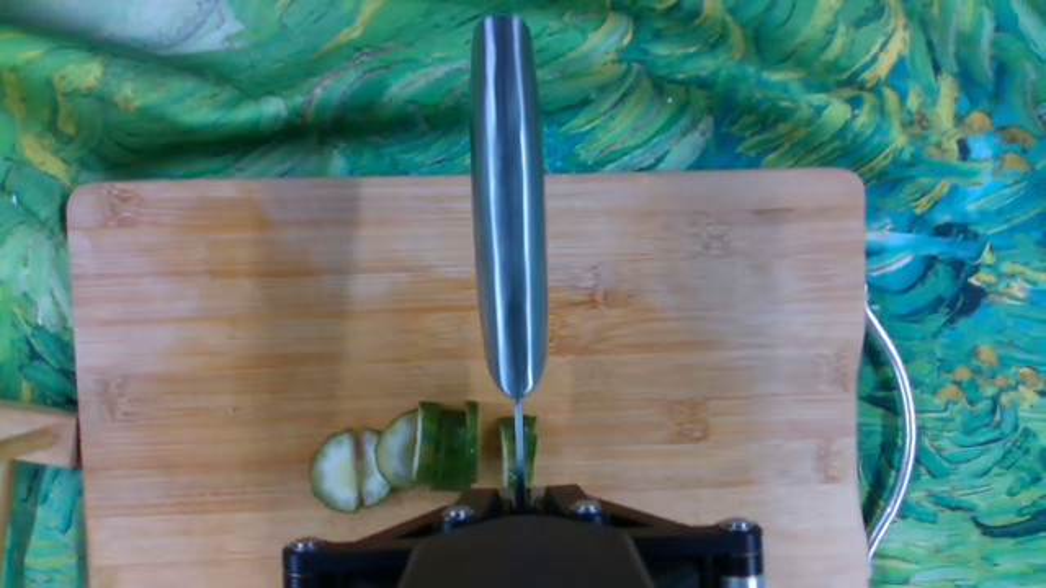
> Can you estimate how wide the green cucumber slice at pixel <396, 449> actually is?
1.7 cm.
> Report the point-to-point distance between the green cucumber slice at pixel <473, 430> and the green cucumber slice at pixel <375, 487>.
4.8 cm.
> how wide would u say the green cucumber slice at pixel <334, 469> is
1.9 cm.
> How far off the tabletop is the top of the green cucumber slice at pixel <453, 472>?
3.0 cm.
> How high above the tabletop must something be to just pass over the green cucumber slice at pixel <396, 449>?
2.4 cm.
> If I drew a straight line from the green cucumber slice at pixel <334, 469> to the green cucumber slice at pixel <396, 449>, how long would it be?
2.7 cm.
